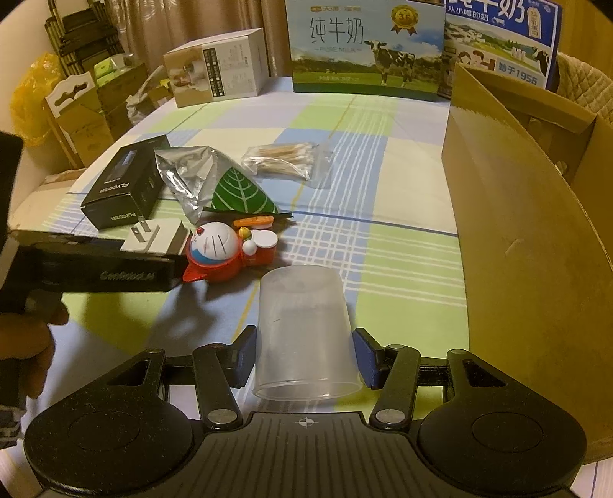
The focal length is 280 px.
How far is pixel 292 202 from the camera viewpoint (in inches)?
10.57

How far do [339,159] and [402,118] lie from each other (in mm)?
163

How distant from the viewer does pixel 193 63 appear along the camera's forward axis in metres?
0.412

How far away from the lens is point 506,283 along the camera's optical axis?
12.3 centimetres

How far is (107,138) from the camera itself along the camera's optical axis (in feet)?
2.775

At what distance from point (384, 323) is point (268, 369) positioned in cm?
9.8

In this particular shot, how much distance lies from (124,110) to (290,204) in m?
1.106

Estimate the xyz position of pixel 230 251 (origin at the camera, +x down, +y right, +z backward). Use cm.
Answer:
(-0.9, -5.1, -19.1)

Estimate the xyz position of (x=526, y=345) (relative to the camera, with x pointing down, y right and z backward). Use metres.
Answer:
(0.035, 0.095, -0.093)

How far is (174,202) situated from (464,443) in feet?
1.051

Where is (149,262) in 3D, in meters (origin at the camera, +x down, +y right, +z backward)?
(-0.001, -0.083, -0.137)

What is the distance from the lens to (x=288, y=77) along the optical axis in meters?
0.541

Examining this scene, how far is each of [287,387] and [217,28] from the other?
5.319 feet

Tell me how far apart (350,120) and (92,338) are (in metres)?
0.413

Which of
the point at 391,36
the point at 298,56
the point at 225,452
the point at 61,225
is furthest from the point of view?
the point at 298,56

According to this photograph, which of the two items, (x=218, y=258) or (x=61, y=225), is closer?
(x=218, y=258)

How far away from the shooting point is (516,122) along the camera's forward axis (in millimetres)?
105

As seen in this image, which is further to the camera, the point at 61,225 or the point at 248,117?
the point at 248,117

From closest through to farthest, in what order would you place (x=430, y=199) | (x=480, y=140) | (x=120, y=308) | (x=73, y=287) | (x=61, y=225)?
(x=73, y=287) < (x=480, y=140) < (x=120, y=308) < (x=430, y=199) < (x=61, y=225)

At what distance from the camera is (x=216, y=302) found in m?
0.205

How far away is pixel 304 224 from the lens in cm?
24.8

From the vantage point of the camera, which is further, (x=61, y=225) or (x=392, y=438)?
(x=61, y=225)

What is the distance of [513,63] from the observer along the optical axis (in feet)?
0.960
